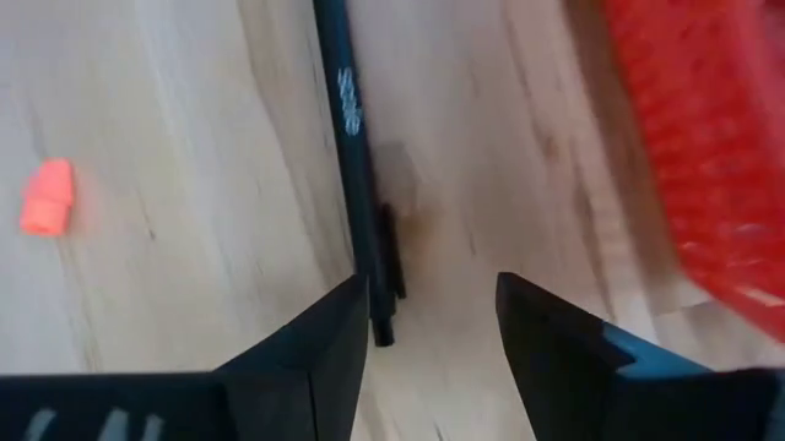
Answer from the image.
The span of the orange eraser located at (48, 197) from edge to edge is 1.8 centimeters.
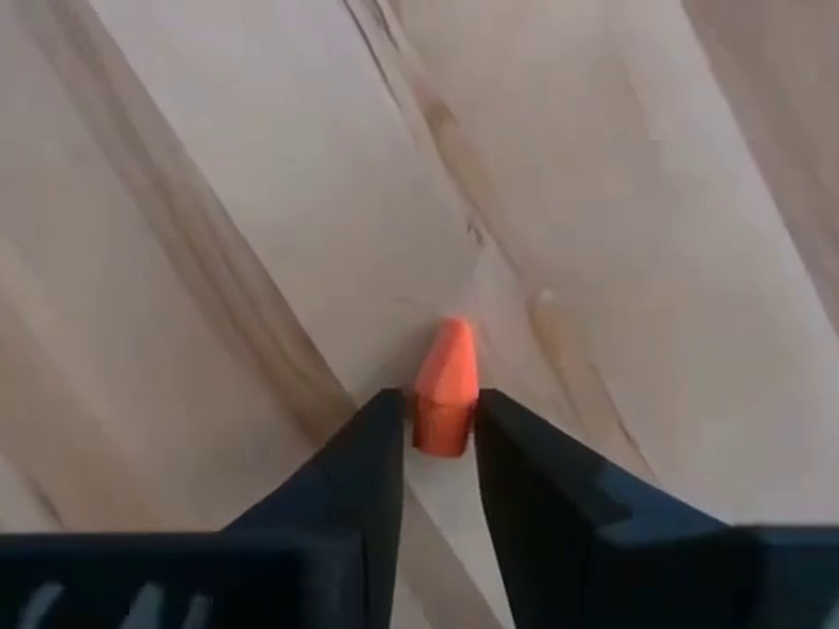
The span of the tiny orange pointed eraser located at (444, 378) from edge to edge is 1.2 centimeters.
